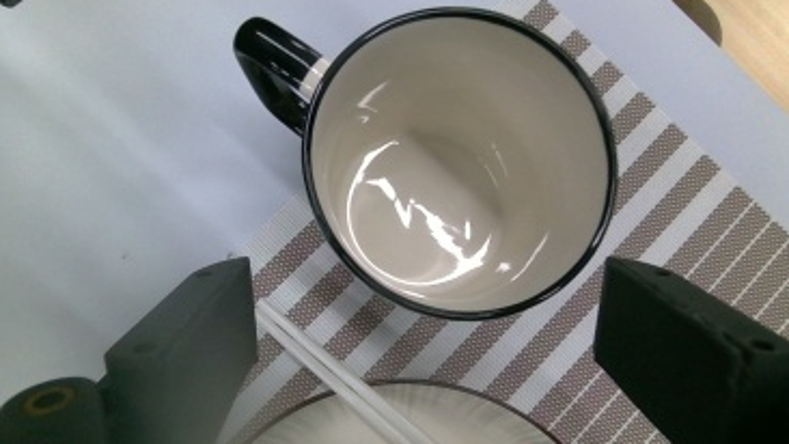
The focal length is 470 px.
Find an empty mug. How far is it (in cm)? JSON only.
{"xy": [458, 158], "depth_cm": 22.8}
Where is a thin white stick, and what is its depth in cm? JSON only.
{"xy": [361, 412], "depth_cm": 18.1}
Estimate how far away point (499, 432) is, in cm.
20.1
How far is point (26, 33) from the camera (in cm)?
22.4
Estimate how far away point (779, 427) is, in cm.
6.4
